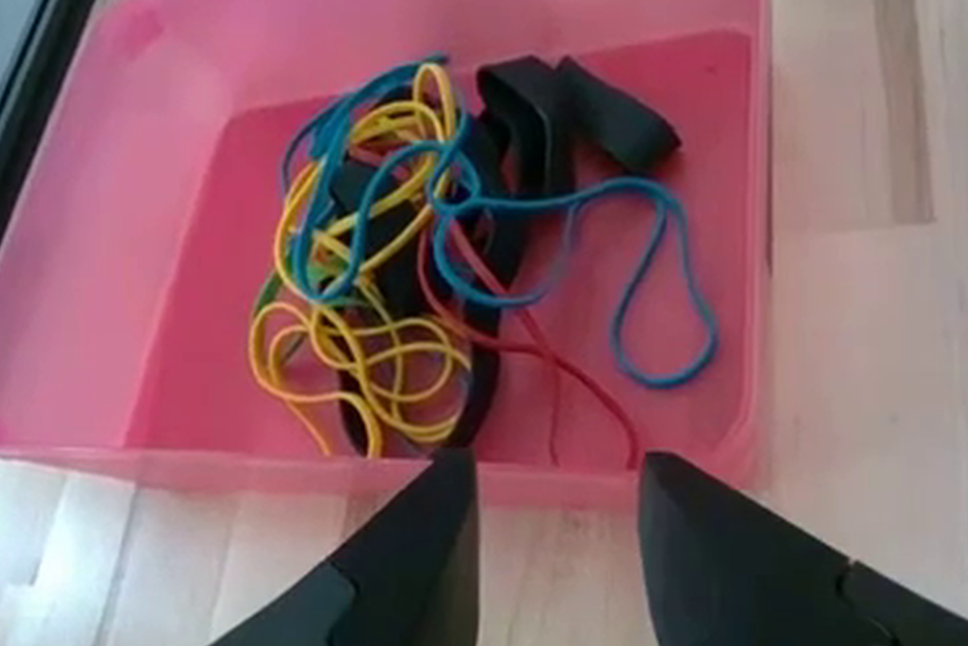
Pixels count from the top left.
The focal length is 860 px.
Need the left-right offset of the bright pink translucent bin seen at (x=133, y=252) wrt the fingertips. Reply in plain English.

From here, 150 millimetres left.

How far forward, along the gripper's axis, is the bright pink translucent bin seen at (x=133, y=252) from the tips of the jaws? Reply in plain English.

Roughly 234 millimetres ahead of the tips.

